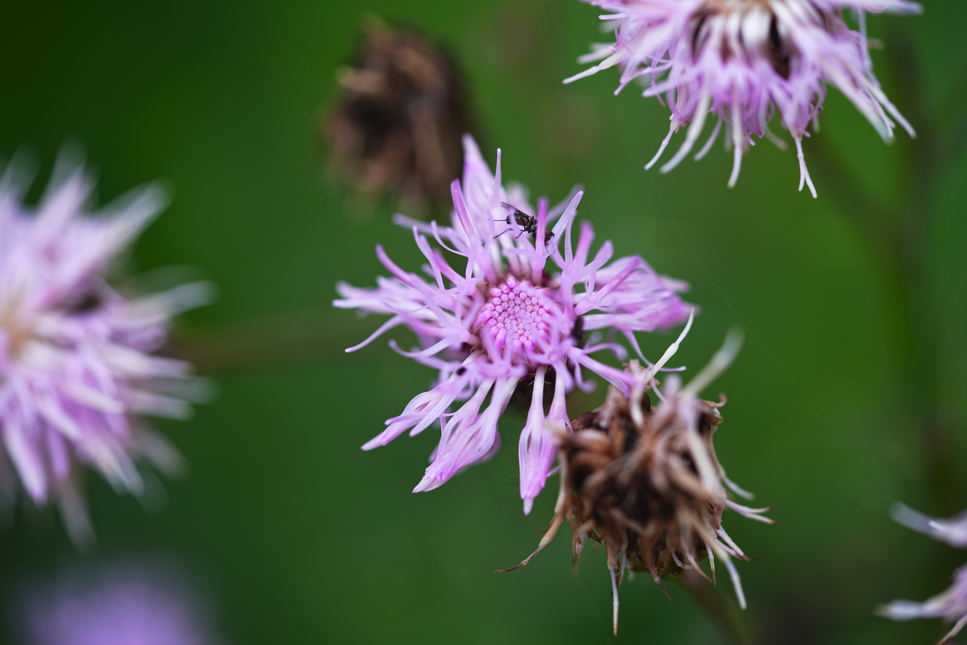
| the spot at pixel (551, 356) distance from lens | 3.5 inches. |
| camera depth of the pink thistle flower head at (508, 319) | 3.6 inches. |
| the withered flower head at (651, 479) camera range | 3.2 inches. |
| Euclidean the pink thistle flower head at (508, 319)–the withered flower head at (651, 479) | 0.6 inches. |
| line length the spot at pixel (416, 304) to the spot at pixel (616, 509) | 0.8 inches. |
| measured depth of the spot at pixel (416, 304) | 3.6 inches. |
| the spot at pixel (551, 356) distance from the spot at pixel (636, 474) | 0.4 inches. |
